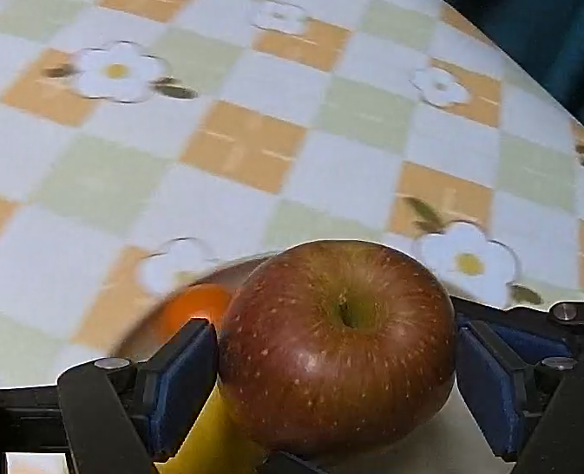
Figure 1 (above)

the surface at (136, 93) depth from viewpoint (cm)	34.7
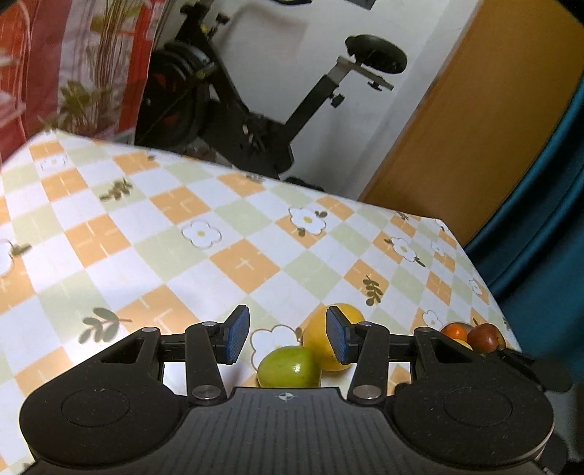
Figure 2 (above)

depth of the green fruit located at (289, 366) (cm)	17.7
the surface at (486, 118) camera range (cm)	43.5
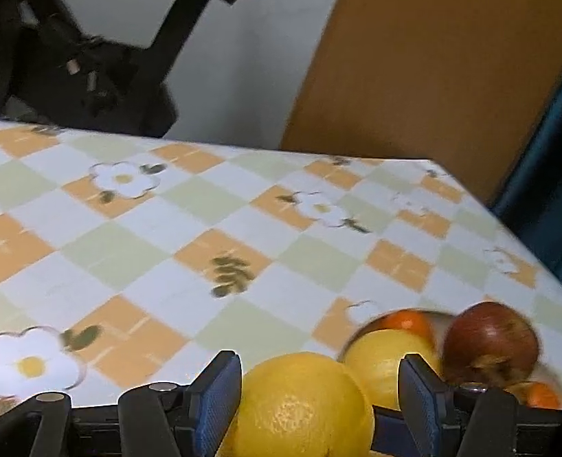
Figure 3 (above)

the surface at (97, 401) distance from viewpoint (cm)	24.0
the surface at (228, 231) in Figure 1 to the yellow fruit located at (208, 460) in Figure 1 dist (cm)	13.6
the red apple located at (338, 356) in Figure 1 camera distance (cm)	14.5
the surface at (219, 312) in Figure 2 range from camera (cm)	23.0
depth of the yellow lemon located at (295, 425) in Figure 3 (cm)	13.3
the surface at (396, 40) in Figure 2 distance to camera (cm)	81.5
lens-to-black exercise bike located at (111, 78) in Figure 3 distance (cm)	102.8
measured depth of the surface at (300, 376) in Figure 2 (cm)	17.4
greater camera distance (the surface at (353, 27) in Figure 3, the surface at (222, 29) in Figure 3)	surface at (222, 29) in Figure 3
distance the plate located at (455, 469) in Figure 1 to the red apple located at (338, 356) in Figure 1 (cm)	12.9
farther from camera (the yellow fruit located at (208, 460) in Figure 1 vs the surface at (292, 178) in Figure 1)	surface at (292, 178) in Figure 1
